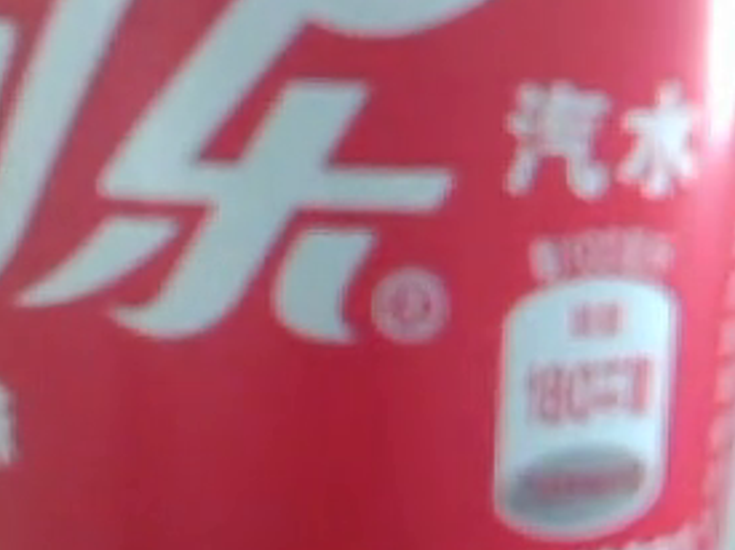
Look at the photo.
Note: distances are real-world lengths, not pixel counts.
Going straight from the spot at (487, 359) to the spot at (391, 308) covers 0.6 centimeters.
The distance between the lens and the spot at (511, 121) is 6.4 centimeters.
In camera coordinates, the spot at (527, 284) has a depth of 6.6 centimeters.
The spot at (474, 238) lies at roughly 6.4 centimeters from the camera.
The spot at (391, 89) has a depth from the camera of 6.2 centimeters.
